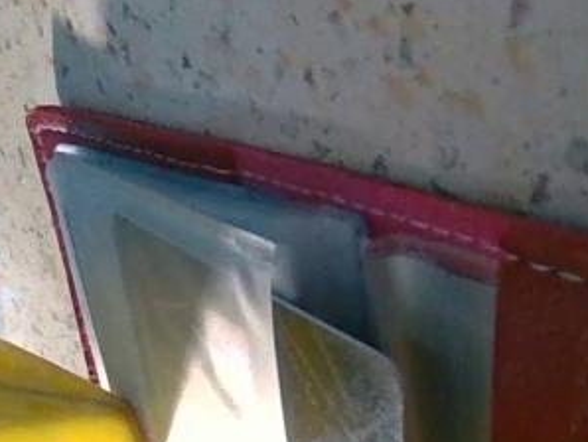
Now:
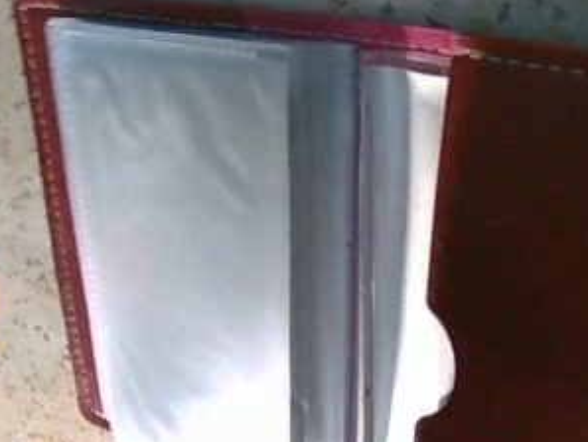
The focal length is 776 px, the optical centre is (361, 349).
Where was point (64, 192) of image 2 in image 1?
[86, 331]
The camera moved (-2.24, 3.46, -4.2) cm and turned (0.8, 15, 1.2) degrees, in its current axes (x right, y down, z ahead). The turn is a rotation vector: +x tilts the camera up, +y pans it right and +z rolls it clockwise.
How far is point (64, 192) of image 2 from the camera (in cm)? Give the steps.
Same point in image 1: (86, 331)
Lens distortion: small
With the camera's turn undone = (86, 331) rotated by (-0.8, -15, -1.2) degrees = (-173, 349)
Parallax in x = -173 - 64 = -237 px
Pixels from centre = -173 - 361 = -534 px
Depth = (focal length * move right - pixels from centre * move ahead) / parallax = (776 * (-2.24) - (-534) * (-4.2)) / (-237) = (-1738.24 - 2242.8) / (-237) = -3981.04 / (-237) = 16.8 cm
